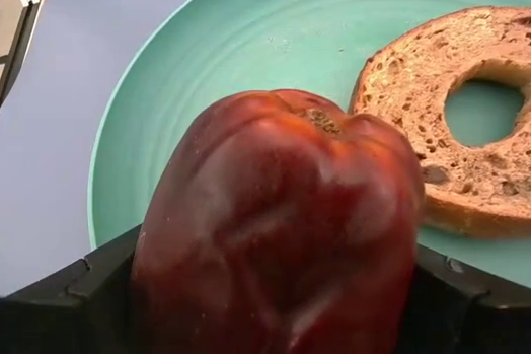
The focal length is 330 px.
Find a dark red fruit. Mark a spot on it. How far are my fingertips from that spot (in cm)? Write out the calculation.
Where the fingertips would meet: at (251, 227), depth ≈ 10.9 cm
Dark red fruit: at (284, 222), depth ≈ 6.2 cm
Forward = object depth - fingertip depth = 6.2 - 10.9 = -4.7 cm
Right of the fingertips ≈ 0.2 cm
Down from the fingertips ≈ -0.9 cm
Total distance = √(forward² + right² + down²) = √((-4.7)² + 0.2² + (-0.9)²) = 4.8 cm
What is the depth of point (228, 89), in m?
0.180
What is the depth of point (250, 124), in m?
0.067
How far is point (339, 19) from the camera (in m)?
0.180
